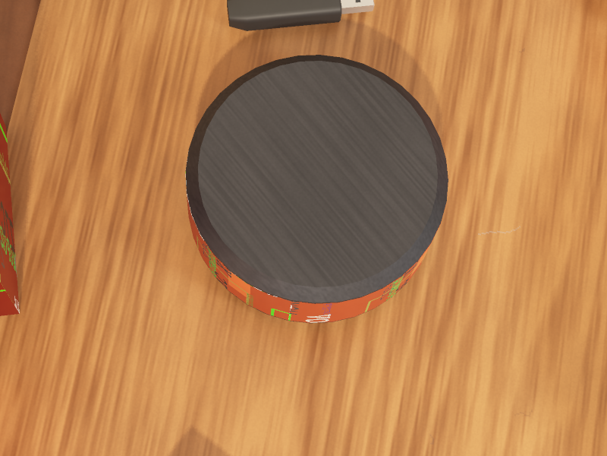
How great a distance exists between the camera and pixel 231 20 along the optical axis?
1.562ft

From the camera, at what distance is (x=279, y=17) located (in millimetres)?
476

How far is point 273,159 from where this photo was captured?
432mm

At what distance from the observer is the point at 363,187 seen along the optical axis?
43.1 centimetres

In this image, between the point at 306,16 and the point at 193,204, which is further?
the point at 306,16

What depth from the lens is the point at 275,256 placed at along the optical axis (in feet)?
1.387

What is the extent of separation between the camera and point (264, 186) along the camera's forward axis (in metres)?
0.429

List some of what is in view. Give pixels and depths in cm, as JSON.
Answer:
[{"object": "can", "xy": [315, 188], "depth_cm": 43.0}]

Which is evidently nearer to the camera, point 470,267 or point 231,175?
point 231,175

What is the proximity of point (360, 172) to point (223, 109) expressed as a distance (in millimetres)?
49

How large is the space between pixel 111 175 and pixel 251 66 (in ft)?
0.208

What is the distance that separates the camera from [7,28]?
0.481 meters

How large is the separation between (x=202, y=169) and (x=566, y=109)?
5.44 inches

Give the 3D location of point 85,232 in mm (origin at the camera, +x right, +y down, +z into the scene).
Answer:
(-74, 2, 458)

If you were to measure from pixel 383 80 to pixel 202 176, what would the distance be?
2.67 inches

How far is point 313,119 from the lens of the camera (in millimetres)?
437

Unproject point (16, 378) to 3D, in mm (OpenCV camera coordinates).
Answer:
(-94, 49, 442)
